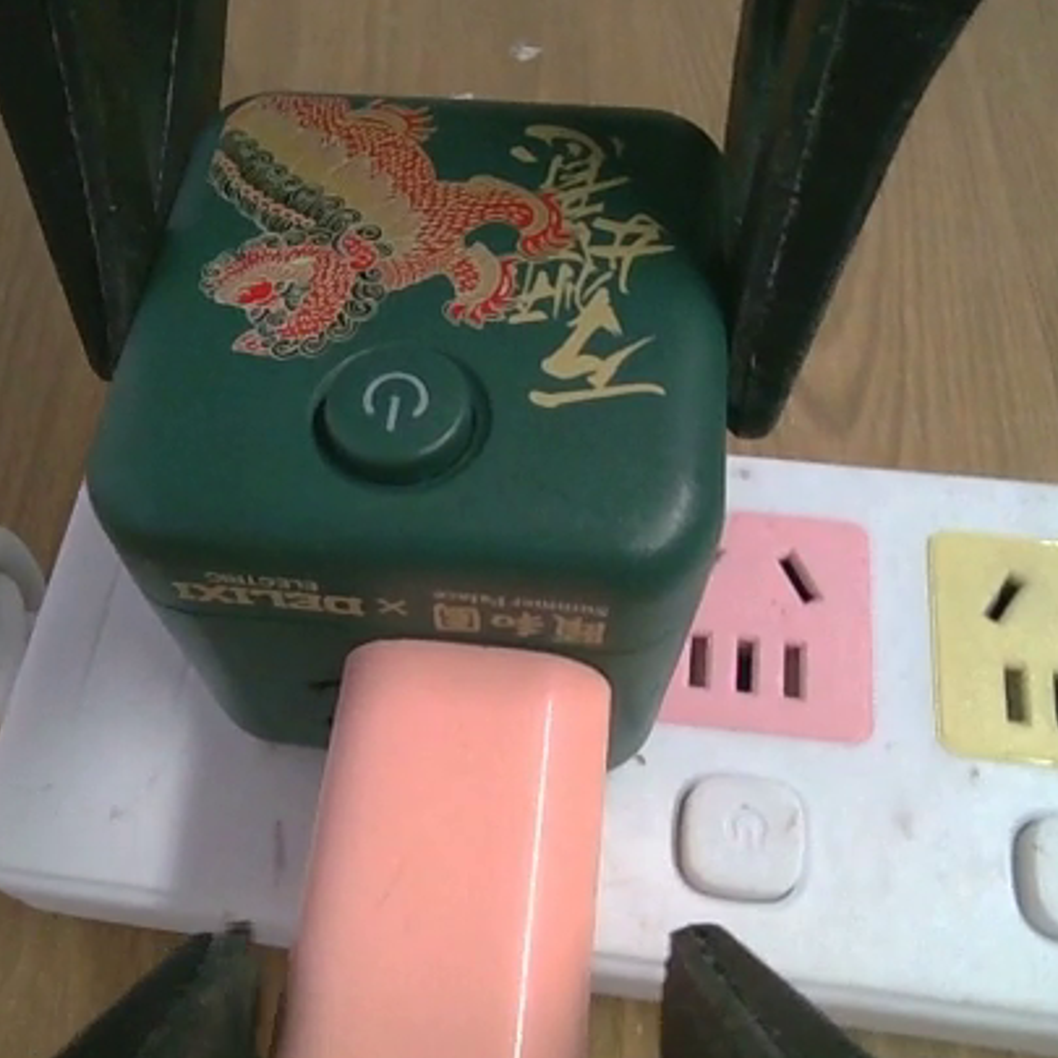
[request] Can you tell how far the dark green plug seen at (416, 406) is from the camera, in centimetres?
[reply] 8.6 centimetres
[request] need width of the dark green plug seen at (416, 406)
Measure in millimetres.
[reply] 54 millimetres
